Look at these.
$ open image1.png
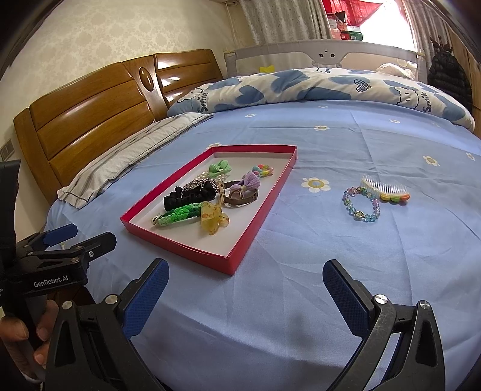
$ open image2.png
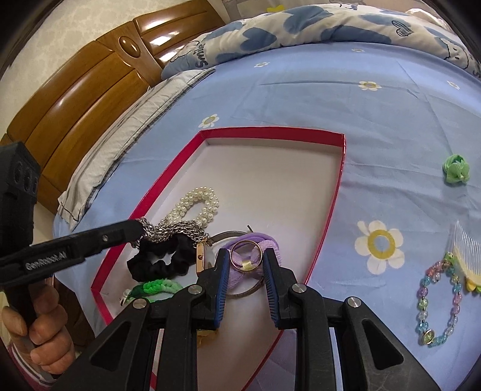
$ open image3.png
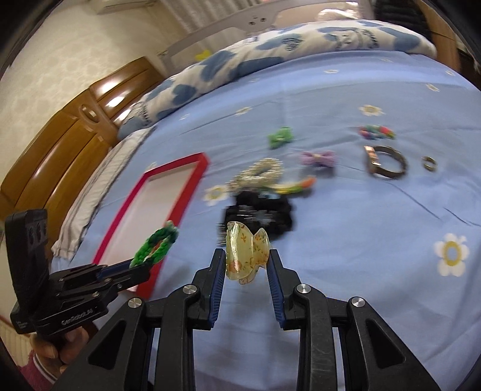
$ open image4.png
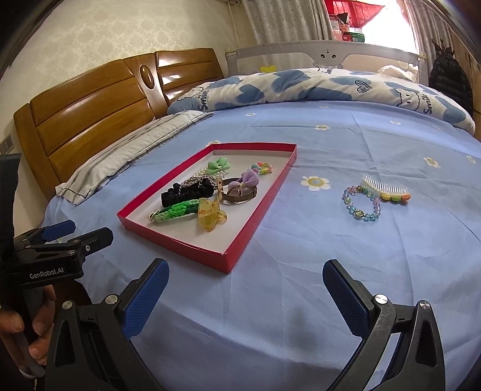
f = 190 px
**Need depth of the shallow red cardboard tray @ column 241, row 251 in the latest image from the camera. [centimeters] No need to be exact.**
I'd estimate 18 centimeters.

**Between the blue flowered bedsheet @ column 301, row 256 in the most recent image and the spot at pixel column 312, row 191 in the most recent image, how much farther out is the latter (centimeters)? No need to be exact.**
By about 8 centimeters.

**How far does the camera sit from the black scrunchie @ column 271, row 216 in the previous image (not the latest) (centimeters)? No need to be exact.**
Approximately 20 centimeters.

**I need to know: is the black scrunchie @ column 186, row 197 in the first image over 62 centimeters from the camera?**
no

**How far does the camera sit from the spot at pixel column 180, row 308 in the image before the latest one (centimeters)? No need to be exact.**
Its depth is about 6 centimeters.

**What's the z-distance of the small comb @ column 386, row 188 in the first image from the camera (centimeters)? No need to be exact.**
23 centimeters or so.

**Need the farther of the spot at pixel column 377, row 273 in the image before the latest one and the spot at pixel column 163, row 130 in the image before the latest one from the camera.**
The spot at pixel column 163, row 130 in the image before the latest one is further.

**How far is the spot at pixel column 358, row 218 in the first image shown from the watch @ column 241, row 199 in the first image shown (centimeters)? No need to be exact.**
Roughly 16 centimeters.

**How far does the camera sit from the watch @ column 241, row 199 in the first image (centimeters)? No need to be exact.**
That's 26 centimeters.

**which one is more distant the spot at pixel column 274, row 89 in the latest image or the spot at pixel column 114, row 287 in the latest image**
the spot at pixel column 274, row 89 in the latest image

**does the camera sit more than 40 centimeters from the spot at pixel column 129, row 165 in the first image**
yes

